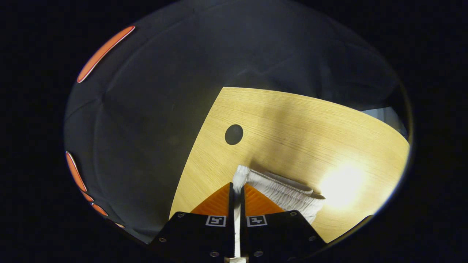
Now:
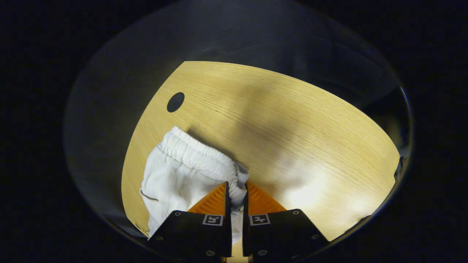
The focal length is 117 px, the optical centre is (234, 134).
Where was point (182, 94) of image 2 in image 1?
[238, 126]
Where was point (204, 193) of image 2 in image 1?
hidden
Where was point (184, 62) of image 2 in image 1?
[223, 88]
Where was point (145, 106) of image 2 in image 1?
[196, 136]
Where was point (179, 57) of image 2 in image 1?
[217, 84]
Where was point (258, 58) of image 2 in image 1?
[290, 73]
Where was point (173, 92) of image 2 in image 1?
[227, 124]
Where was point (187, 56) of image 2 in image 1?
[224, 82]
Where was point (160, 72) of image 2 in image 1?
[203, 102]
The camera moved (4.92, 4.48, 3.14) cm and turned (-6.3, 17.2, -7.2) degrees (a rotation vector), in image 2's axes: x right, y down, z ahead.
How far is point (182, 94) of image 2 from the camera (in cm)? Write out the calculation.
In image 1: (238, 126)
Lens distortion: too large to triangulate
Depth by eye ~ 22.3 cm
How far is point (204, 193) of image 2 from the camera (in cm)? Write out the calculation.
In image 1: hidden, so can't triangulate
Depth by eye ~ 13.4 cm
